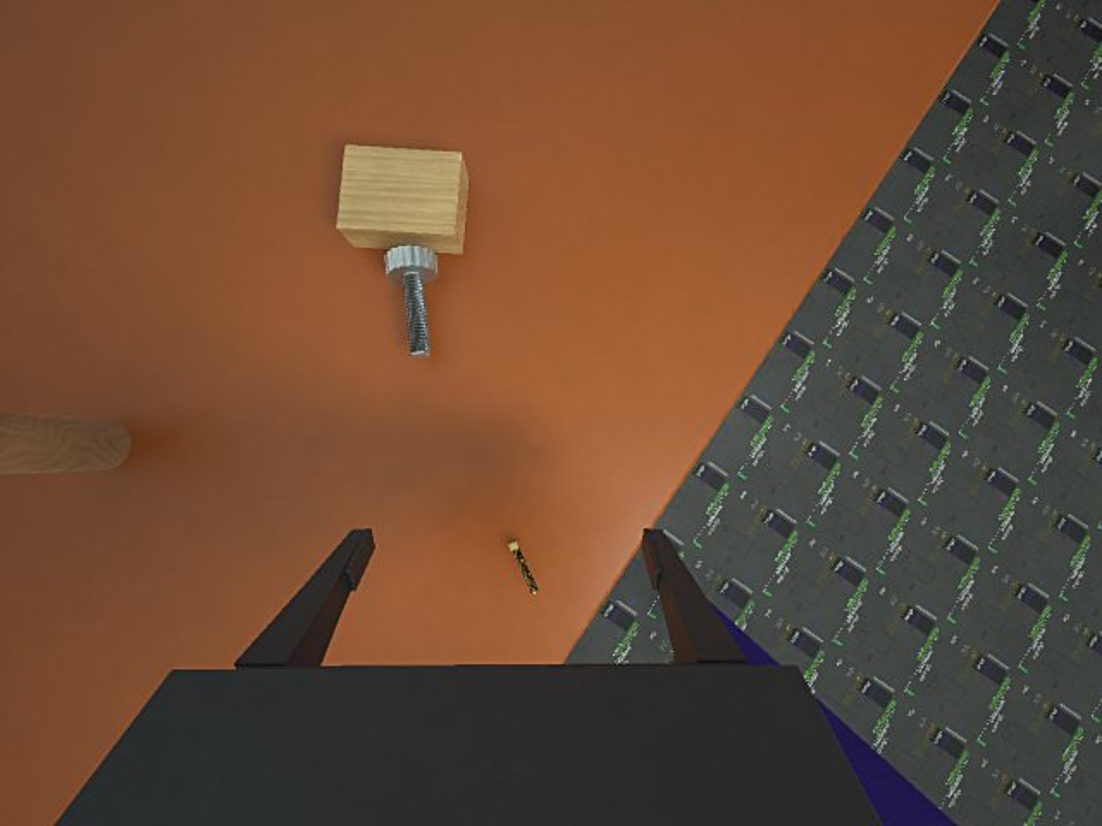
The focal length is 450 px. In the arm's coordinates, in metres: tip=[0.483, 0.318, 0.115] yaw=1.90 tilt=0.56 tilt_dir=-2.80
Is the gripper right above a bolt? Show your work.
Bolt: at (522, 563)
Going straight down, the gripper lands at: (519, 511)
Offset right in the image ≈ 0.001 m
Offset up in the image ≈ -0.024 m
Image right, in the arm's axes = (cos(yaw), sin(yaw)) = (cos(1.90), sin(1.90)) = (-0.323, 0.946)
Image up, in the arm's axes = (-sin(yaw), cos(yaw)) = (-0.946, -0.323)
Move = offset right * image right + offset up * image up = 0.001 * (-0.323, 0.946) + (-0.024) * (-0.946, -0.323) = (0.022, 0.009) m
Goal = tip + move = (0.483, 0.318) + (0.022, 0.009) = (0.505, 0.327) m
Distance to move = sqrt(0.022^2 + 0.009^2) = 0.024 m
Lined up (within 0.02 m)? 0.024 >= 0.02, so no
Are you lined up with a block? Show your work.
Block: at (403, 198)
Going straight down, the gripper lands at: (519, 511)
Offset right in the image ≈ -0.054 m
Offset up in the image ≈ 0.145 m
Image right, in the arm's axes = (cos(yaw), sin(yaw)) = (cos(1.90), sin(1.90)) = (-0.323, 0.946)
Image up, in the arm's axes = (-sin(yaw), cos(yaw)) = (-0.946, -0.323)
Move = offset right * image right + offset up * image up = -0.054 * (-0.323, 0.946) + 0.145 * (-0.946, -0.323) = (-0.120, -0.098) m
Goal = tip + move = (0.483, 0.318) + (-0.120, -0.098) = (0.363, 0.220) m
Distance to move = sqrt((-0.120)^2 + (-0.098)^2) = 0.155 m
Lined up (within 0.02 m)? 0.155 >= 0.02, so no
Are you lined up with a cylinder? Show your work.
Cylinder: at (61, 443)
Going straight down, the gripper lands at: (519, 511)
Offset right in the image ≈ -0.189 m
Offset up in the image ≈ 0.032 m
Image right, in the arm's axes = (cos(yaw), sin(yaw)) = (cos(1.90), sin(1.90)) = (-0.323, 0.946)
Image up, in the arm's axes = (-sin(yaw), cos(yaw)) = (-0.946, -0.323)
Move = offset right * image right + offset up * image up = -0.189 * (-0.323, 0.946) + 0.032 * (-0.946, -0.323) = (0.031, -0.189) m
Goal = tip + move = (0.483, 0.318) + (0.031, -0.189) = (0.514, 0.129) m
Distance to move = sqrt(0.031^2 + (-0.189)^2) = 0.192 m
Lined up (within 0.02 m)? 0.192 >= 0.02, so no
